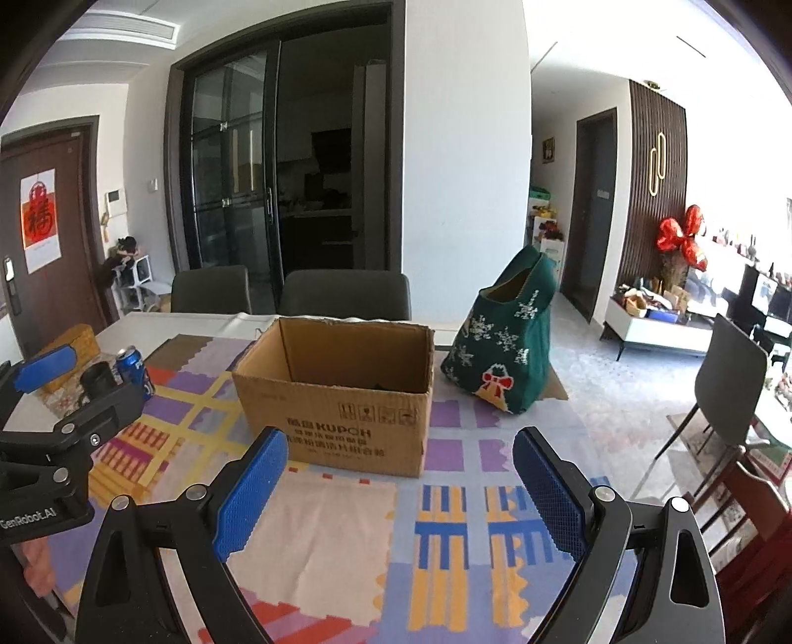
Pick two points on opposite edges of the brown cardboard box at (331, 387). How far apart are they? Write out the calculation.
Physical size ≈ 20.2 cm
Edge pixels: (324, 465), (338, 320)
Apparent size = √((338 − 324)² + (465 − 320)²) = 146 px
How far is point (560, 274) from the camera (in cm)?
325.8
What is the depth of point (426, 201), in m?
1.317
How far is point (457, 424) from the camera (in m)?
0.461
